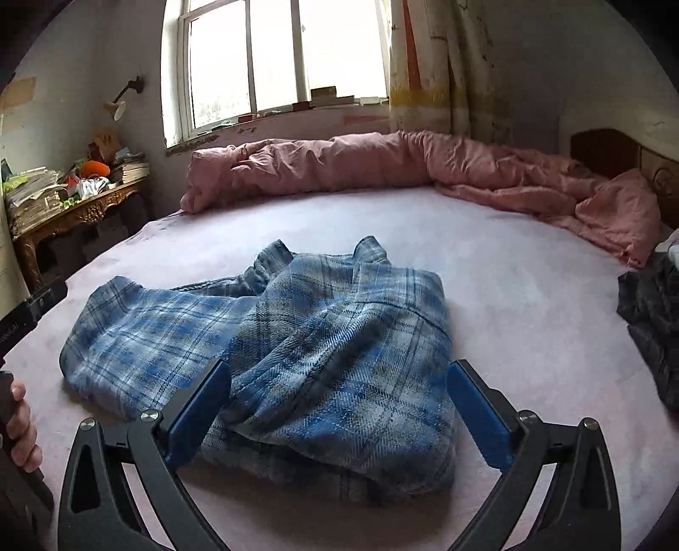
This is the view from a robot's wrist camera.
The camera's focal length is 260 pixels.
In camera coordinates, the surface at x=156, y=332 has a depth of 21 centimeters.
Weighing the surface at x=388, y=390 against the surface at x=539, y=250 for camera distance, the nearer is the surface at x=388, y=390.
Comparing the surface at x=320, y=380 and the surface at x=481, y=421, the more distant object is the surface at x=320, y=380.
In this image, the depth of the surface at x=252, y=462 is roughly 11 centimeters.
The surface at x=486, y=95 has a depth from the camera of 73 centimeters.
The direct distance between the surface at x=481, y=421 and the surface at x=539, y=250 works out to 44 centimeters.
